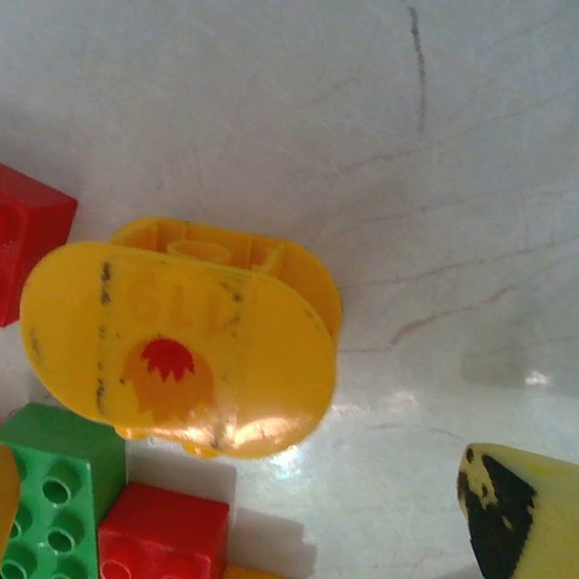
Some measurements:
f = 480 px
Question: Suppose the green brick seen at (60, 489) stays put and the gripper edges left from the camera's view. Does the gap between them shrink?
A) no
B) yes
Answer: B)

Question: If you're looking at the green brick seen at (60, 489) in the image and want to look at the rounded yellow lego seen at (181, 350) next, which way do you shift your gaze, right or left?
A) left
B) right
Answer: B)

